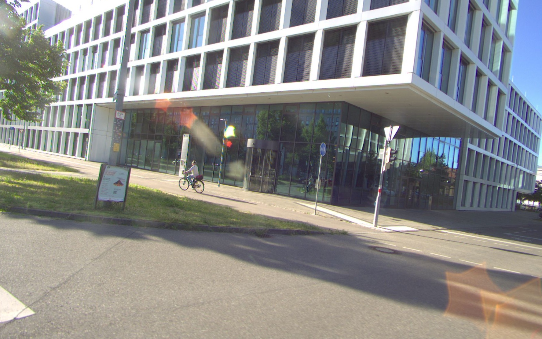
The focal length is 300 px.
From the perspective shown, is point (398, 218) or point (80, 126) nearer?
point (398, 218)

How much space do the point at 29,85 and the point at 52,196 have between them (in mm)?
13589

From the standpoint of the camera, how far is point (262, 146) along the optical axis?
21.3 m

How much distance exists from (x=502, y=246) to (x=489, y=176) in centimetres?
3452

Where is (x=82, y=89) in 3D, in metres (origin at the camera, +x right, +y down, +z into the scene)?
(-23.76, -9.69, 38.21)

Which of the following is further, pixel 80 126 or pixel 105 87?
pixel 80 126

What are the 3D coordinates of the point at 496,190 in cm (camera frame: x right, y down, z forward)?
(3105, 284, 4140)

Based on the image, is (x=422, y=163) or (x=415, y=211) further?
(x=422, y=163)

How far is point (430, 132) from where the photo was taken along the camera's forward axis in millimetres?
26080

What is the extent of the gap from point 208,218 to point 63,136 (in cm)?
4139

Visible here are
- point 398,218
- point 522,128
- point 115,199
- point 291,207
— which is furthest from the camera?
point 522,128

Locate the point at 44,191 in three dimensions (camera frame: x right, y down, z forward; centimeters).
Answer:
(-690, 65, 920)

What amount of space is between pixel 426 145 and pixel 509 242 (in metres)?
15.1

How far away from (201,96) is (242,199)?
11145 mm

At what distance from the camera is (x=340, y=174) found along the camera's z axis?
763 inches

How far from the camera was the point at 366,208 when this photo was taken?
2046 cm

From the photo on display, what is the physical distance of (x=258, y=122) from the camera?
37.9 metres

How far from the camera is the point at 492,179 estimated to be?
39.7 m

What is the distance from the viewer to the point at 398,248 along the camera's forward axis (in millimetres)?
8393

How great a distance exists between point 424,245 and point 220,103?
62.2 feet

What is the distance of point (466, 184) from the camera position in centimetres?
3477

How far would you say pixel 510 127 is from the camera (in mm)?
43231

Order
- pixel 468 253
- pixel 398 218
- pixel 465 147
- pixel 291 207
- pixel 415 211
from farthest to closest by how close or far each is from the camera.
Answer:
pixel 465 147
pixel 415 211
pixel 398 218
pixel 291 207
pixel 468 253
